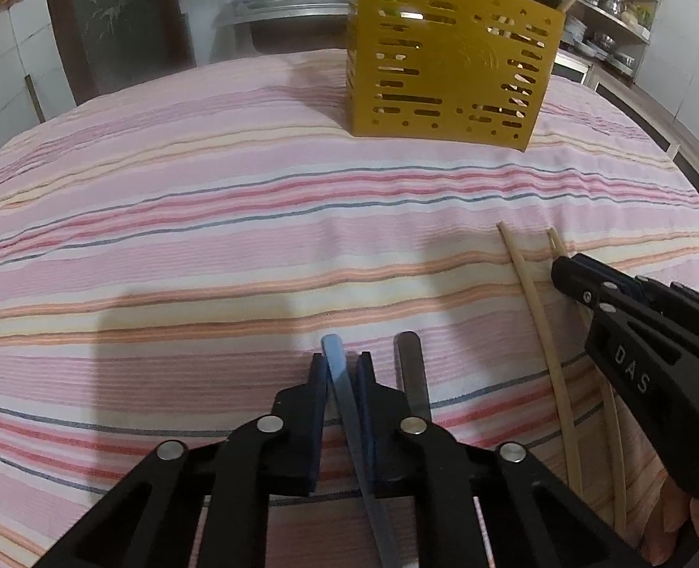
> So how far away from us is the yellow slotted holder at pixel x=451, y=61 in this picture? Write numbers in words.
Seventeen centimetres
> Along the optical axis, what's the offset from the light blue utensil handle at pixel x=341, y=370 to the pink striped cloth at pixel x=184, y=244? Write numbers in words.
Three centimetres
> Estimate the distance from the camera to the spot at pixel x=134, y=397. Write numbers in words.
Eleven centimetres
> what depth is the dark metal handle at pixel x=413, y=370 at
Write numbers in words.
Twelve centimetres
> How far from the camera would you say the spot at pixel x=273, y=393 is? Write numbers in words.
Twelve centimetres
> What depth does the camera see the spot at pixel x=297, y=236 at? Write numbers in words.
Sixteen centimetres
